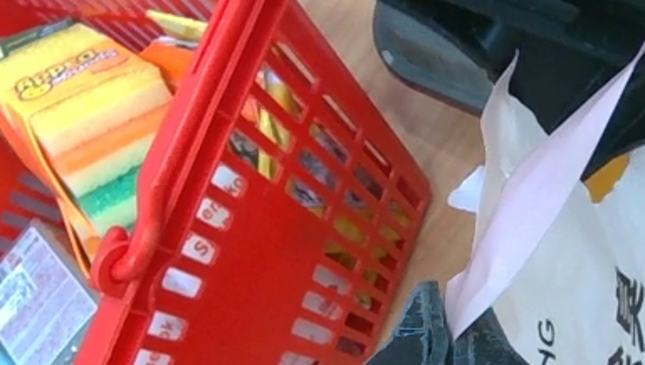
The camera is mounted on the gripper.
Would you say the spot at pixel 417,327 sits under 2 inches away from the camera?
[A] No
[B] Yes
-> A
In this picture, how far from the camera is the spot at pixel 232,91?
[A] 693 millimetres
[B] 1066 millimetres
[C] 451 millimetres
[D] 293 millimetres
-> D
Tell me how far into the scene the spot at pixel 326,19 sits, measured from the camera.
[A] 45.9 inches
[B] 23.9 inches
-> B
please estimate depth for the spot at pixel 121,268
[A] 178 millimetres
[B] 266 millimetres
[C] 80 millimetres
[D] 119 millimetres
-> B
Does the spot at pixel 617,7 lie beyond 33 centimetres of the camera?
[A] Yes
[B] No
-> B
